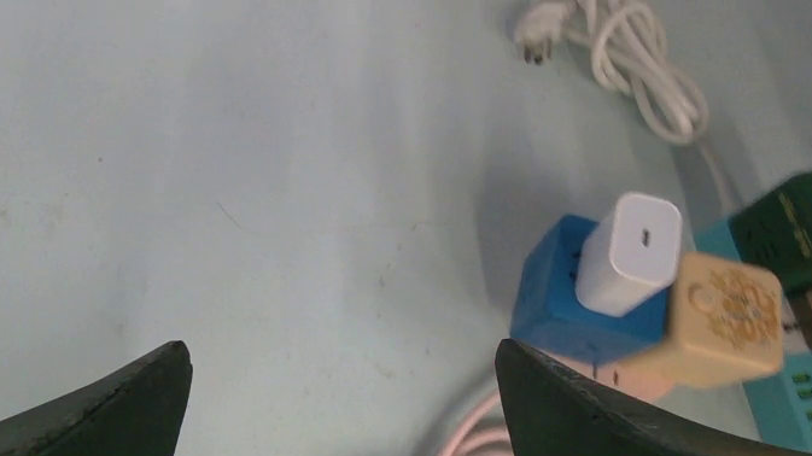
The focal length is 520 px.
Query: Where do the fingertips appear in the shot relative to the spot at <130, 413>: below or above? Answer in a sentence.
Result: In the shot, the fingertips are above the spot at <130, 413>.
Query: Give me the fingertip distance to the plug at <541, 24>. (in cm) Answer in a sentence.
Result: The plug at <541, 24> lies roughly 36.7 cm from the fingertips.
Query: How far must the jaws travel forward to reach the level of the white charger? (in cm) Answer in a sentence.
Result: Only counting the approach direction, the white charger is forward of the fingertip plane by 7.4 cm.
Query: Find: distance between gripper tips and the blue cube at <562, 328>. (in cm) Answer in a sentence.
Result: Right now, the blue cube at <562, 328> is 16.0 cm from the gripper tips.
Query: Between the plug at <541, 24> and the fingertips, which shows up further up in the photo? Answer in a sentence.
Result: The plug at <541, 24> is further up in the photo.
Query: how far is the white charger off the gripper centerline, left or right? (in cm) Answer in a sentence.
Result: Lining my fingers up with the white charger takes a sideways move of 12.4 cm to the right.
